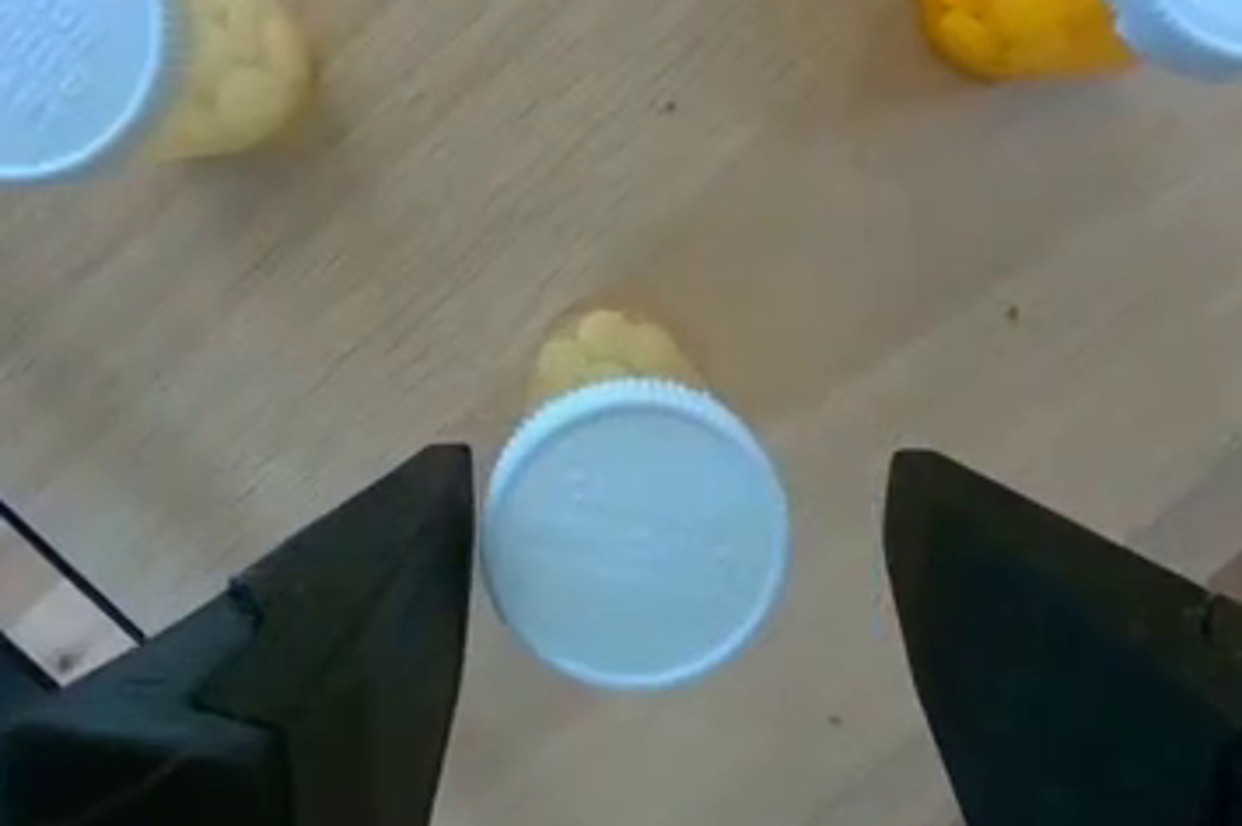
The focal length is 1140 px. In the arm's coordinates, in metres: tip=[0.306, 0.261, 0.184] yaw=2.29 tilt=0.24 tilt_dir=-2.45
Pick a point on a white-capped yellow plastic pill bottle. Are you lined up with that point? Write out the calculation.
White-capped yellow plastic pill bottle: at (634, 519)
Going straight down, the gripper lands at: (703, 504)
Gap right in the picture ≈ -0.007 m
Gap up in the picture ≈ 0.004 m
Picture right, in the arm's axes = (cos(yaw), sin(yaw)) = (cos(2.29), sin(2.29)) = (-0.659, 0.752)
Picture up, in the arm's axes = (-sin(yaw), cos(yaw)) = (-0.752, -0.659)
Move = gap right * picture right + gap up * picture up = -0.007 * (-0.659, 0.752) + 0.004 * (-0.752, -0.659) = (0.002, -0.008) m
New position = tip + move = (0.306, 0.261) + (0.002, -0.008) = (0.308, 0.253) m
Length of the move = sqrt(0.002^2 + (-0.008)^2) = 0.008 m
Lined up (within 0.02 m)? 0.008 < 0.02, so yes
